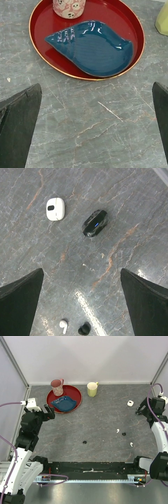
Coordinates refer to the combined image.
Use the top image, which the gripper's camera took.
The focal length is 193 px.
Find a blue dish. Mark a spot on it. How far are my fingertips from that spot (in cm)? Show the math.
Where the fingertips would meet: pixel (97, 87), depth ≈ 14.9 cm
Blue dish: pixel (91, 46), depth ≈ 48.6 cm
Ahead = object depth − fingertip depth = 48.6 − 14.9 = 33.7 cm
Right of the fingertips ≈ -1.7 cm
Down from the fingertips ≈ -6.3 cm
Total distance = √(ahead² + right² + down²) = √(33.7² + (-1.7)² + (-6.3)²) = 34.3 cm
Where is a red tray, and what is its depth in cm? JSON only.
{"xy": [130, 23], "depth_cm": 57.2}
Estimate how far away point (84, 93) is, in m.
0.437
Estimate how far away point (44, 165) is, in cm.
35.0
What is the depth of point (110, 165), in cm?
37.3
